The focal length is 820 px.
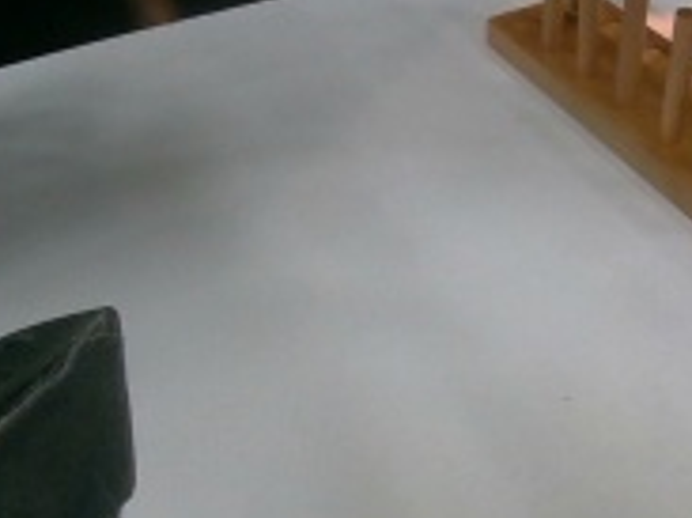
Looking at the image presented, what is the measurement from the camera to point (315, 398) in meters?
0.280

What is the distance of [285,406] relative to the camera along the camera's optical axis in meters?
0.279

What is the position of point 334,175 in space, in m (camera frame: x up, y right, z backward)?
(0.037, -0.004, -0.371)

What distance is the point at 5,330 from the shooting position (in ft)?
1.070

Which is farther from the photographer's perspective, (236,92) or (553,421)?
(236,92)

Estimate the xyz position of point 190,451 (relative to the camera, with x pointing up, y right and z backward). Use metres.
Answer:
(-0.063, -0.049, -0.271)

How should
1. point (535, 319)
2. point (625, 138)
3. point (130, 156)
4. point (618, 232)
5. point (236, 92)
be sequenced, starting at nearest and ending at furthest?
point (535, 319), point (618, 232), point (625, 138), point (130, 156), point (236, 92)

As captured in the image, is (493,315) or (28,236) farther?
(28,236)

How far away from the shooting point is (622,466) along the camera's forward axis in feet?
0.799

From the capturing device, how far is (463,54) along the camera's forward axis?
0.439 meters

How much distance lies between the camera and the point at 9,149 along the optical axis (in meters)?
0.419

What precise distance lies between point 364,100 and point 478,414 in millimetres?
201

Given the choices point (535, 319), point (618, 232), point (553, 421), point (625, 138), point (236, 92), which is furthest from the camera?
point (236, 92)

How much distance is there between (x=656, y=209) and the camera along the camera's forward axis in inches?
12.97

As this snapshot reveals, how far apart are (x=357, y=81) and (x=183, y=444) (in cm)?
22.5

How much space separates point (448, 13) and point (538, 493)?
1.032ft

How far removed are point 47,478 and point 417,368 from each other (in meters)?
0.216

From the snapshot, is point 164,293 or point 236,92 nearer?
point 164,293

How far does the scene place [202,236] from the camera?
0.351 metres

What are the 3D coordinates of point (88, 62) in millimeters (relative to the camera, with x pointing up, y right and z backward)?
(107, -139, -475)

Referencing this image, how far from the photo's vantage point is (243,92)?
432 millimetres

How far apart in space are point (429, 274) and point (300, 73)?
0.557ft

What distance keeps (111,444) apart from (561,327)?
0.743 feet
